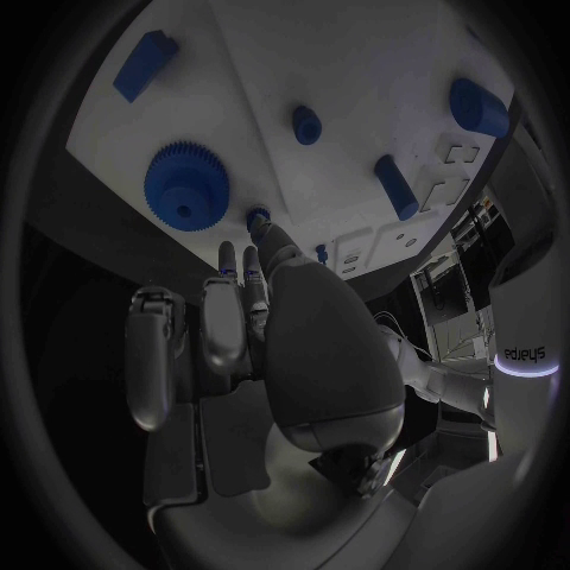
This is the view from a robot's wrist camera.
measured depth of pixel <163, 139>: 65 millimetres
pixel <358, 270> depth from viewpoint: 296 millimetres
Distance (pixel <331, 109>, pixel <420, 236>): 262 millimetres
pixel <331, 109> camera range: 63 millimetres
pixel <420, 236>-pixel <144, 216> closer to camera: pixel <144, 216>
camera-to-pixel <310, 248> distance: 203 millimetres
